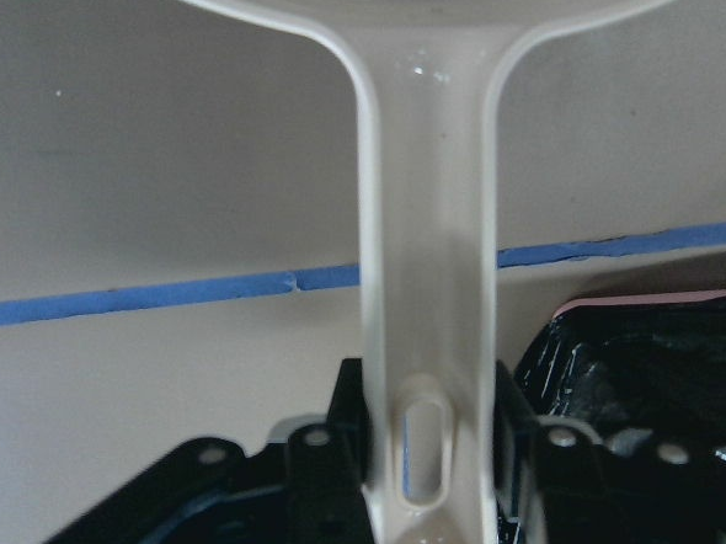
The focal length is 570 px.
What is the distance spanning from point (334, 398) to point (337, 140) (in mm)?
101

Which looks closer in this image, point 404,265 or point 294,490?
point 294,490

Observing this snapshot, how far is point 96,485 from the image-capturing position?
0.24m

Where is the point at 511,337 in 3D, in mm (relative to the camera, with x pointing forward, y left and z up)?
(237, -62, -28)

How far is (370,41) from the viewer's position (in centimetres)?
13.6

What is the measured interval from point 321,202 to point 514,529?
0.404ft

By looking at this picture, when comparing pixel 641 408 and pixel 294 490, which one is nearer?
pixel 294 490

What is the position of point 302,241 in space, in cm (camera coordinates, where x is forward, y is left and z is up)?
(21.1, 2.2, 1.1)

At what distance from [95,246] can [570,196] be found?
17.6cm

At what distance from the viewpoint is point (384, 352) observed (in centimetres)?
13.9

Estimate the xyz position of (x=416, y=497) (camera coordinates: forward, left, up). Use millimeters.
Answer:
(146, -14, -58)

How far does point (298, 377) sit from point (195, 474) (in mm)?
132

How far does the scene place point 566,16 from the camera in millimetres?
139

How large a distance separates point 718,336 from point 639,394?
4.2 cm

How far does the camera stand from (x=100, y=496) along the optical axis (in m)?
0.24

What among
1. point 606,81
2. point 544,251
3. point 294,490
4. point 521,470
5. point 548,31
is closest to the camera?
point 294,490

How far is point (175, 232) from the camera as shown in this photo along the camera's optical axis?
0.20m

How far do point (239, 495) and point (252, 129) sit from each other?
0.13m

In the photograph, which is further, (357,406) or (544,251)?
(544,251)

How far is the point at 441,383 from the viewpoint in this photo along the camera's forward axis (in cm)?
14.3

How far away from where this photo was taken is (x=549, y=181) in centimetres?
21.6

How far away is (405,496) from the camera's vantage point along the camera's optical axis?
0.14 metres

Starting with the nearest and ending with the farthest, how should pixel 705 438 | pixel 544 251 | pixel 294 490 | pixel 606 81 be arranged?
pixel 294 490, pixel 705 438, pixel 606 81, pixel 544 251
